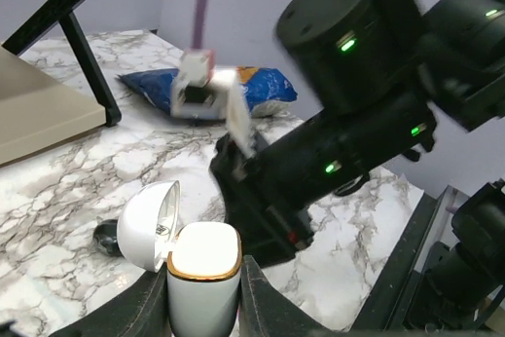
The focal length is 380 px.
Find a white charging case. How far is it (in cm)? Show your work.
Position in the image: (202, 255)
Edge pixels: (144, 187), (233, 325)
Size in pixels = sqrt((233 - 144)^2 + (325 - 187)^2) = 164 px
Real size ≈ 5.0 cm
Distance = focal length * real size / size in pixels = 380 * 5.0 / 164 = 11.6 cm
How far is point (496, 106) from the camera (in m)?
0.23
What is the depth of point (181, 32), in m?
0.90
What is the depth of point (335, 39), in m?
0.20
